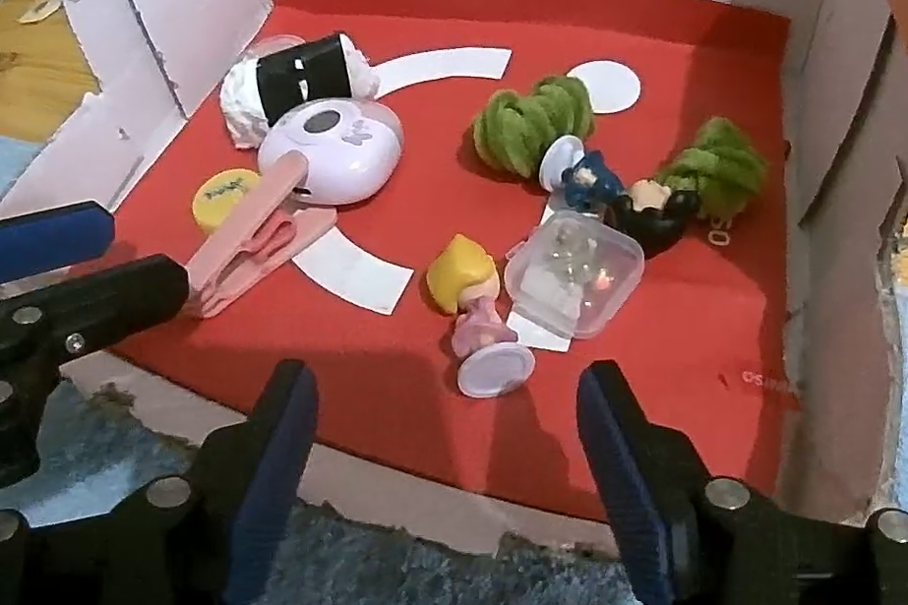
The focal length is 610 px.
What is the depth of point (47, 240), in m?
0.16
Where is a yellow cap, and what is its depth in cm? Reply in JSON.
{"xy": [210, 215], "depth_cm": 20.7}
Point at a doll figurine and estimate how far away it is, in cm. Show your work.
Pixel: (460, 281)
Opposite edges: (445, 249), (505, 394)
Size in the image = sqrt((505 - 445)**2 + (394 - 249)**2) = 157 px
Physical size ~ 4.6 cm
Depth = focal length * physical size / size in the image = 610 * 4.6 / 157 = 17.9 cm
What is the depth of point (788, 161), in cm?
20.0
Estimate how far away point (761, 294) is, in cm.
16.9
